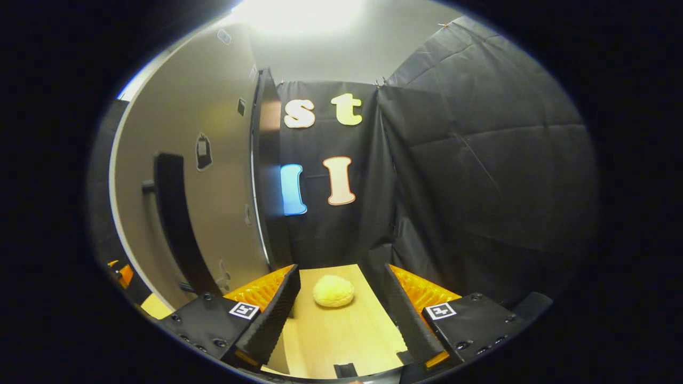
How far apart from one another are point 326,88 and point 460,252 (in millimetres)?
1282

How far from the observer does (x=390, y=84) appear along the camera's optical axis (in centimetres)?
78.3

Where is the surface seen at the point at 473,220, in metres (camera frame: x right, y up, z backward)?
(0.452, -0.095, -0.452)

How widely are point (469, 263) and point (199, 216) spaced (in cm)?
78.5

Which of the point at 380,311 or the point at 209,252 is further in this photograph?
the point at 380,311

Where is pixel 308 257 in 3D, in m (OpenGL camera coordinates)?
(-0.200, -0.421, -0.933)

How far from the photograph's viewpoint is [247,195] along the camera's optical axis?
0.324m

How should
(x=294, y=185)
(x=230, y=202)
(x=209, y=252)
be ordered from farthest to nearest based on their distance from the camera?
(x=294, y=185) > (x=230, y=202) > (x=209, y=252)

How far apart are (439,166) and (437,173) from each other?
1.51 inches

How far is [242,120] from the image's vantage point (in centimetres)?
28.2

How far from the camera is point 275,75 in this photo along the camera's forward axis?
843 millimetres

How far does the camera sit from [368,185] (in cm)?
100.8

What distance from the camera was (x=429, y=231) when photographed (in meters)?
0.726

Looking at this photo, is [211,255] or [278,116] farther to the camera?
[278,116]

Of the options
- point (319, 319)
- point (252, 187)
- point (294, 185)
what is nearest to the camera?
point (252, 187)

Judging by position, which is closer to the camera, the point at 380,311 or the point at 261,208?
the point at 261,208

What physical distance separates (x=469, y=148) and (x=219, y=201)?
2.174ft

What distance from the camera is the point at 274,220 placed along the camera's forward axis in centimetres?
47.7

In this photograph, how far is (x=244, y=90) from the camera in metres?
0.261

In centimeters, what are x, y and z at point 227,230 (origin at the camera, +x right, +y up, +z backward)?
(-19.1, -6.6, -23.0)

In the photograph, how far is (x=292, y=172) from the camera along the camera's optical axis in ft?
2.767

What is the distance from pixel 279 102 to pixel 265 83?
24.7 centimetres

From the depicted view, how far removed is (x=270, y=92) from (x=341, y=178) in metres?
0.655
